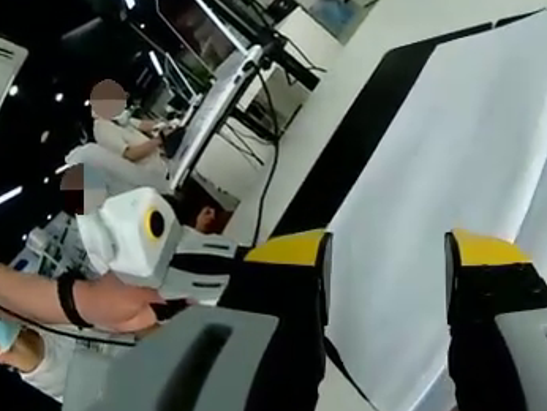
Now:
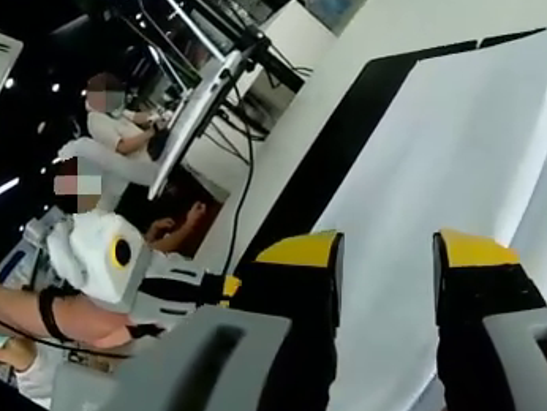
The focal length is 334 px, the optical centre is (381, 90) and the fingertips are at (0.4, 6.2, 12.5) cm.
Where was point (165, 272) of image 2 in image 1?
[196, 247]
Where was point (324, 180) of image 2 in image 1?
[342, 175]
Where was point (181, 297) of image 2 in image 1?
[213, 271]
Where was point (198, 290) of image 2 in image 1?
[232, 262]
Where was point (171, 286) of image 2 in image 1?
[203, 261]
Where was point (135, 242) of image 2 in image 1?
[168, 215]
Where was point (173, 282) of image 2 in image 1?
[204, 256]
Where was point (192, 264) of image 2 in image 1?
[224, 239]
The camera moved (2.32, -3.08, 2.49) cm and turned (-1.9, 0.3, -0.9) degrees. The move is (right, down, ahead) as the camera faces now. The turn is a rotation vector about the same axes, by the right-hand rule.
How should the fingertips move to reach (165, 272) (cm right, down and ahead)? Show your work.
Match in image 1: (196, 247)
Lens distortion: too large to triangulate
Depth by eye: about 21.4 cm
Right of the camera: about -18.9 cm
Down from the camera: about 15.9 cm
Offset = (right, down, depth) - fingertips = (-18.9, 15.9, 21.4) - (0.4, 6.2, 12.5) = (-19.3, 9.7, 8.9) cm
Between the fingers? no
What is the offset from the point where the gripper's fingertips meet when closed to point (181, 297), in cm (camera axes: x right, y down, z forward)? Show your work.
Match in image 1: (213, 271)
Lens distortion: too large to triangulate
Depth by eye: about 19.8 cm
Right of the camera: about -16.5 cm
Down from the camera: about 17.0 cm
Offset = (right, down, depth) - fingertips = (-16.5, 17.0, 19.8) - (0.4, 6.2, 12.5) = (-16.9, 10.8, 7.3) cm
Between the fingers? no
